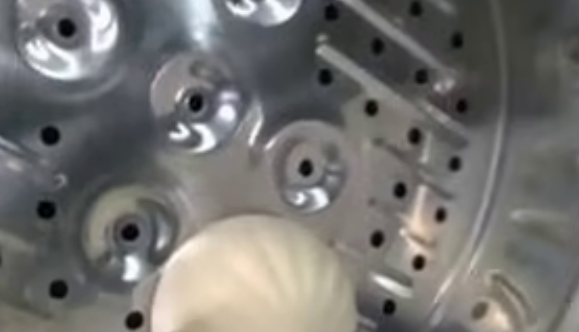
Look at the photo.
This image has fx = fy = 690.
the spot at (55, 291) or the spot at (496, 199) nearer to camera the spot at (55, 291)
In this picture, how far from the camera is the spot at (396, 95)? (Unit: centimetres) 29.4 cm
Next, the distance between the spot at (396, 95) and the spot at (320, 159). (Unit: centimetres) 4.4 cm
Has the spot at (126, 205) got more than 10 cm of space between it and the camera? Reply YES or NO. YES
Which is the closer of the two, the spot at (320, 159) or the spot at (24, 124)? the spot at (24, 124)
